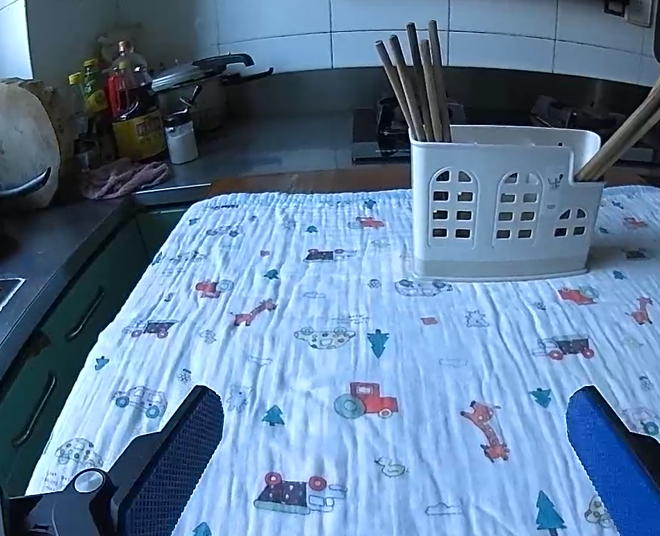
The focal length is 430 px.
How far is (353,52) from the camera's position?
108.9 centimetres

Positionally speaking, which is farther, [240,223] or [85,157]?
[85,157]

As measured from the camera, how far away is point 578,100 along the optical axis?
41.89 inches

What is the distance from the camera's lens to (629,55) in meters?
0.98

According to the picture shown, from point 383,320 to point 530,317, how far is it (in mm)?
132

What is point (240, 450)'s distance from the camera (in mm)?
272

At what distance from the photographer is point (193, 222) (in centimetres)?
58.8

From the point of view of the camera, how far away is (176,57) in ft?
3.64

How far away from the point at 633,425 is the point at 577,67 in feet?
3.93

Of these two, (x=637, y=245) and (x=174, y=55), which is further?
(x=174, y=55)

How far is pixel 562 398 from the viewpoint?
0.27 meters

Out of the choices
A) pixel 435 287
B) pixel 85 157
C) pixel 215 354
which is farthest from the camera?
pixel 85 157

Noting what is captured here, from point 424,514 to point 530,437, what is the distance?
9.2cm

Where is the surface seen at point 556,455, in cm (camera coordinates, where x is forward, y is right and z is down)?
(23.3, 14.5, 12.5)

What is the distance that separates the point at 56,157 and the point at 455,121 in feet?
2.73

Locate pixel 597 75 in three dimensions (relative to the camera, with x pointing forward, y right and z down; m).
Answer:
(1.036, 0.800, -0.607)

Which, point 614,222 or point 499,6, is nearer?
point 614,222

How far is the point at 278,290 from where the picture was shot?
0.43 m

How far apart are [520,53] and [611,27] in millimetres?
332

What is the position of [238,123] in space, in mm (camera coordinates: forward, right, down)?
(1114, -259, -390)

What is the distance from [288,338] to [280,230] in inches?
8.11

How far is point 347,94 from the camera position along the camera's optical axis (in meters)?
1.13

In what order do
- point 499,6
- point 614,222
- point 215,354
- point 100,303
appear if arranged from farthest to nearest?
point 499,6, point 100,303, point 614,222, point 215,354
